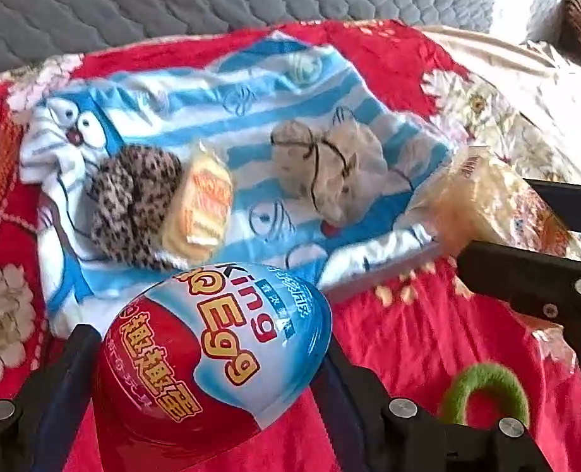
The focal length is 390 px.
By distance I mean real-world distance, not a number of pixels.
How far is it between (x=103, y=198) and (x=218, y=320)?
0.650 ft

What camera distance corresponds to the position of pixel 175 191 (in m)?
0.260

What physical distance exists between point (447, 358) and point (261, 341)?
22.3cm

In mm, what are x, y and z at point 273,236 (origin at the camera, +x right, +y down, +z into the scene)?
(-13, 1, 294)

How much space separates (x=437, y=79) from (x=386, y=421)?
0.497 m

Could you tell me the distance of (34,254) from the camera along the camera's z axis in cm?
24.0

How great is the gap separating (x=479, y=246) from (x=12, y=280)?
0.281 m

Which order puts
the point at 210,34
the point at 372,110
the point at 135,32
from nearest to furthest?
1. the point at 372,110
2. the point at 135,32
3. the point at 210,34

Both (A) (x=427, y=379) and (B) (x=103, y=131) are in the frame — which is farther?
(B) (x=103, y=131)

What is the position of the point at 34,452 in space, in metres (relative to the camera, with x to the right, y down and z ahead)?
(-0.047, 0.044, 0.056)

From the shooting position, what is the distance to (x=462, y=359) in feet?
0.861

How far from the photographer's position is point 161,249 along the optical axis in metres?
0.236

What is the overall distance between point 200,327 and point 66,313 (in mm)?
129

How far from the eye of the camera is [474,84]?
1.574ft

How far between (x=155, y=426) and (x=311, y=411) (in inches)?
6.53

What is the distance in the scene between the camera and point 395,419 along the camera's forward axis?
77mm

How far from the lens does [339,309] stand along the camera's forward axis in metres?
0.272

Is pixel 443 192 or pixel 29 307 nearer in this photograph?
pixel 443 192

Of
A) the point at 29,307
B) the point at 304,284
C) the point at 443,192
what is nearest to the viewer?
the point at 304,284

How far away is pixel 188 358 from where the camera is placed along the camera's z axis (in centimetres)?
8.2

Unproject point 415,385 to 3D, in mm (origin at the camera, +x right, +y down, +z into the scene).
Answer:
(90, 100, 247)

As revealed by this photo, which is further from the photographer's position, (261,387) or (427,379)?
(427,379)

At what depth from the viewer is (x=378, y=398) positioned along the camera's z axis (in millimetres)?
87
